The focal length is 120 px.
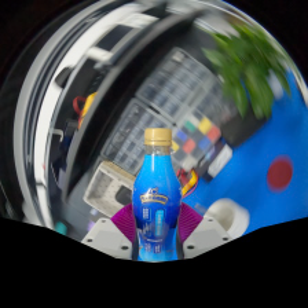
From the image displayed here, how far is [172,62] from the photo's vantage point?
34.8 centimetres

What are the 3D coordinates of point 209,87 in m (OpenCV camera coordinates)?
(0.215, -0.258, 0.382)

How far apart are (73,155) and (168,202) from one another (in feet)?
1.247

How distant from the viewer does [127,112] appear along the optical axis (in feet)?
1.373

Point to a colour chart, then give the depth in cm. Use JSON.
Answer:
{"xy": [201, 142], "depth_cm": 40.2}

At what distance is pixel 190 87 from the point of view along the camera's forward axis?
387 millimetres

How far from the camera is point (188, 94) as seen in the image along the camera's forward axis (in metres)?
0.398

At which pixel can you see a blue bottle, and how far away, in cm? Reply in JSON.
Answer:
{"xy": [157, 197], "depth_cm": 9.9}

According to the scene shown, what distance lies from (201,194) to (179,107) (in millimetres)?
322

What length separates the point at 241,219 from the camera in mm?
146

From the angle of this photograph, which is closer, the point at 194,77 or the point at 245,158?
the point at 245,158

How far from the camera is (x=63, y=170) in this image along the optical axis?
433 mm

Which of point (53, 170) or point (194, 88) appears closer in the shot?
point (194, 88)

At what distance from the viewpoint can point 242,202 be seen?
220 millimetres

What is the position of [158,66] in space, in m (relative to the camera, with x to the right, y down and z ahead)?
(0.015, -0.319, 0.358)

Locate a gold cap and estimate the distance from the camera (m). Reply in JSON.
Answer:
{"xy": [158, 137], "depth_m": 0.106}

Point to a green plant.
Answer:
(253, 62)

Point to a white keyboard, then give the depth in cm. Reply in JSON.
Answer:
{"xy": [176, 86], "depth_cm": 38.6}

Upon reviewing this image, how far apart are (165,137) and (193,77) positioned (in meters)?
0.402

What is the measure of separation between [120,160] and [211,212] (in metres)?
0.401

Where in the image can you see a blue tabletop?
[262, 186]

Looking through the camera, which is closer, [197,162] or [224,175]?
[224,175]

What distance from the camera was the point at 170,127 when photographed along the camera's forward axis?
43.9 centimetres
